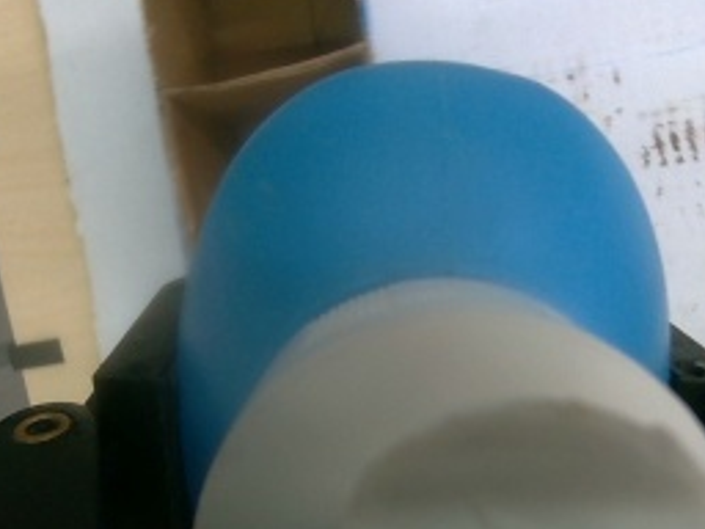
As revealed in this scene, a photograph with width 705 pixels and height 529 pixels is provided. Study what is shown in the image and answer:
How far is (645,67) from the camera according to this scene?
16.91 inches

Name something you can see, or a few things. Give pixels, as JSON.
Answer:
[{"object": "bottle", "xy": [419, 238]}]

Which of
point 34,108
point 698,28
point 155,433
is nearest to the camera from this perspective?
point 155,433

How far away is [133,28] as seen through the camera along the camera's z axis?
44.0cm

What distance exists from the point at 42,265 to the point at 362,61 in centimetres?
33.4

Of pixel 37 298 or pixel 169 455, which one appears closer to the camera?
pixel 169 455

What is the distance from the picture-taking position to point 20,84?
0.453 m

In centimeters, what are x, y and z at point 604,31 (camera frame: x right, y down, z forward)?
(17.4, -16.1, 42.8)

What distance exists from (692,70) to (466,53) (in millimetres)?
157

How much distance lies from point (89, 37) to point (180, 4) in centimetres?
14.6

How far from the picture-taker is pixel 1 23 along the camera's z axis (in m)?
0.450

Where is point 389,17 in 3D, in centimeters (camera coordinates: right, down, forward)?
(2.6, -17.2, 42.8)

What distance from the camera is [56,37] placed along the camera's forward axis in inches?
17.47

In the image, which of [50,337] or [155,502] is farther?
[50,337]

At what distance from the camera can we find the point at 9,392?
115.2 cm

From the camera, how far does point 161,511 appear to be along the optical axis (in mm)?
90

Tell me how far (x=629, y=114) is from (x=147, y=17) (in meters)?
0.330

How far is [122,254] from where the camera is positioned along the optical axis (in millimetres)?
456
